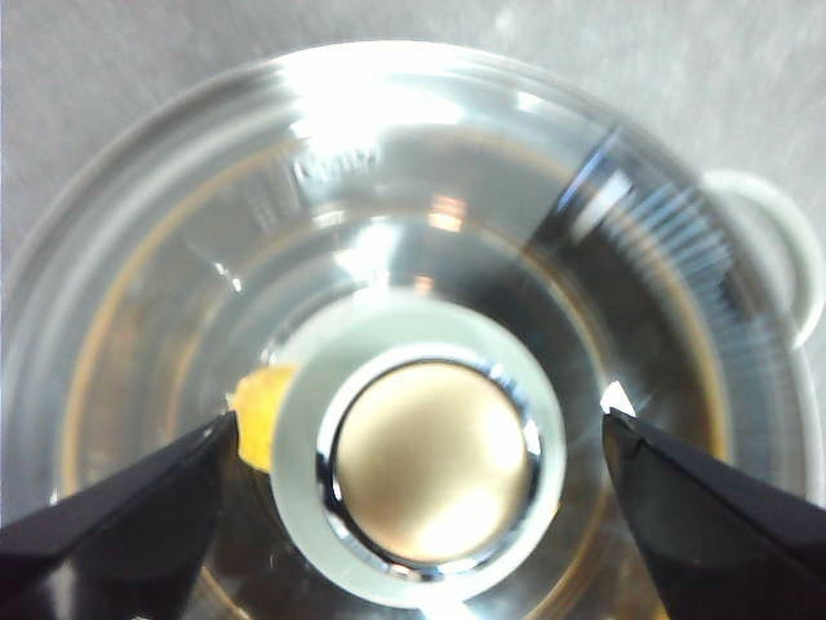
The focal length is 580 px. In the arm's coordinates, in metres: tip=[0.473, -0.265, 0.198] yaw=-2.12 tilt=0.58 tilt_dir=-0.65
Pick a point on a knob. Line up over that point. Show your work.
Knob: pixel (420, 481)
Where the gripper would land: (422, 429)
Offset right in the picture ~ 0.000 m
Offset up in the picture ~ -0.011 m
Picture right, in the arm's axes = (cos(yaw), sin(yaw)) = (cos(-2.12), sin(-2.12)) = (-0.522, -0.853)
Picture up, in the arm's axes = (-sin(yaw), cos(yaw)) = (0.853, -0.522)
Move = offset right * picture right + offset up * picture up = 0.000 * (-0.522, -0.853) + (-0.011) * (0.853, -0.522) = (-0.009, 0.006) m
New position = tip + move = (0.473, -0.265) + (-0.009, 0.006) = (0.464, -0.259) m
Distance to move = sqrt((-0.009)**2 + 0.006**2) = 0.011 m
Lined up to begin with (within 0.02 m)? 0.011 < 0.02, so yes
